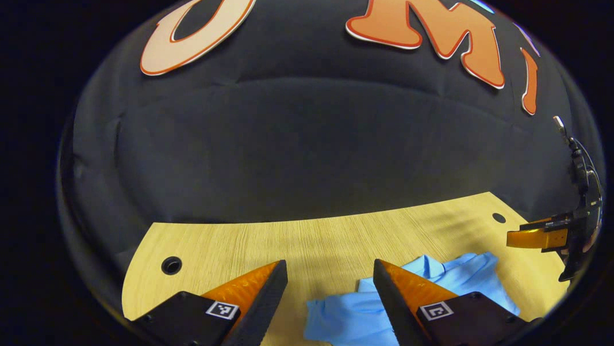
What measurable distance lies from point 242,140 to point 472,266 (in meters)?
0.481

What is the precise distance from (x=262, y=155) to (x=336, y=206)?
0.190 m

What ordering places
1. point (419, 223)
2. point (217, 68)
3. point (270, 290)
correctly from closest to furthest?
point (270, 290)
point (217, 68)
point (419, 223)

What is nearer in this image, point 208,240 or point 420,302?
point 420,302

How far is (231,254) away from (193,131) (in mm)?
255

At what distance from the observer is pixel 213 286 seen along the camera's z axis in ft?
0.725

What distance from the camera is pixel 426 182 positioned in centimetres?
34.7

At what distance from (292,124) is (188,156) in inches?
7.82

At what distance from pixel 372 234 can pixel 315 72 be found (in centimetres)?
34.2

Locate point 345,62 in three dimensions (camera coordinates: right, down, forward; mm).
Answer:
(47, -175, 208)

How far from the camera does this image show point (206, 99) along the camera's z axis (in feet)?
0.754

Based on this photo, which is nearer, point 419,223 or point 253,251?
point 253,251

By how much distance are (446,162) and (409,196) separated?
12.7cm

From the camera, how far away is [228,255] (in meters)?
0.291

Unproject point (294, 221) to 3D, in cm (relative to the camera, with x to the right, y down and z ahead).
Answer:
(-2.8, 11.9, 38.3)

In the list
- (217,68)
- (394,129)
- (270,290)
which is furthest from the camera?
(394,129)

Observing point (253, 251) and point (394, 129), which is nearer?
point (394, 129)

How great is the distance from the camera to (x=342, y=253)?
0.972 feet

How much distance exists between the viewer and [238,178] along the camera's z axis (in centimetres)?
31.3

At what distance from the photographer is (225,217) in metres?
0.370

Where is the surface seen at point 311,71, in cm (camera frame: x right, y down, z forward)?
(0.2, -15.7, 21.7)

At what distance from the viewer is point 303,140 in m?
0.279

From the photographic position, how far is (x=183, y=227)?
35.8cm
